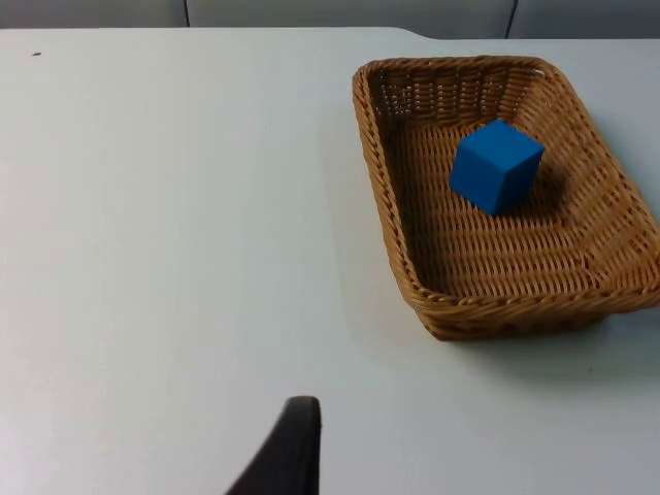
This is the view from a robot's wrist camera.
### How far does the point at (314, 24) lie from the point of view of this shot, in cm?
Roughly 81.0 centimeters from the viewpoint.

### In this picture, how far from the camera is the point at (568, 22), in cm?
Approximately 81.9 centimeters.

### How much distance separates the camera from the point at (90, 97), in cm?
Its depth is about 65.8 centimeters.

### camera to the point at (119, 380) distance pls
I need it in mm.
It's roughly 445 millimeters from the lens.

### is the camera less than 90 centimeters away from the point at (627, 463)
yep

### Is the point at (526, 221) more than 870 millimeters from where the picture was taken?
nope

